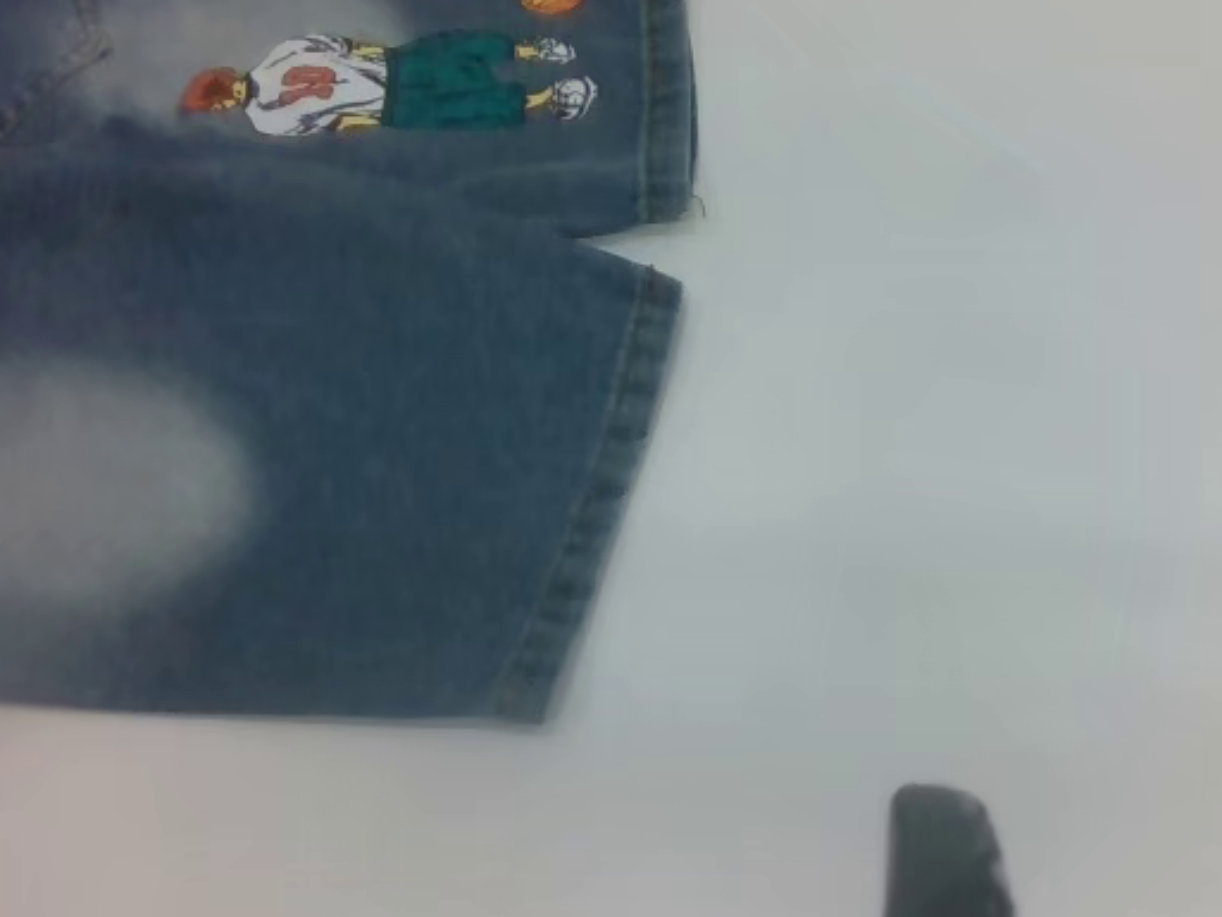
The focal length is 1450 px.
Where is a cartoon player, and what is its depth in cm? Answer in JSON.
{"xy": [322, 82], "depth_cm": 59.1}
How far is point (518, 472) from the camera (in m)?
0.483
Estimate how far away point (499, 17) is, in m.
0.610
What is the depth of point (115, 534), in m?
0.477
